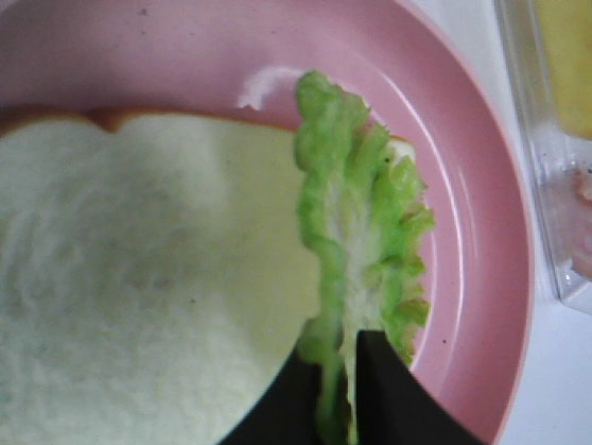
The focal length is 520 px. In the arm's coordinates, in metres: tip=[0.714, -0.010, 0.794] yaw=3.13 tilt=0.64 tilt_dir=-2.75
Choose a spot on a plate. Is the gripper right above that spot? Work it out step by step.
Plate: pixel (231, 58)
Spot straight below the gripper: (266, 329)
Gap right in the image ≈ 0.000 m
Gap up in the image ≈ 0.077 m
Image right, in the arm's axes = (cos(yaw), sin(yaw)) = (cos(3.13), sin(3.13)) = (-1.000, 0.012)
Image up, in the arm's axes = (-sin(yaw), cos(yaw)) = (-0.012, -1.000)
Move = gap right × image right + gap up × image up = 0.000 × (-1.000, 0.012) + 0.077 × (-0.012, -1.000) = (-0.001, -0.077) m
Goal = tip + move = (0.714, -0.010) + (-0.001, -0.077) = (0.713, -0.087) m
Length of the move = √((-0.001)² + (-0.077)²) = 0.077 m
Lined up (within 0.02 m)? 0.077 ≥ 0.02, so no
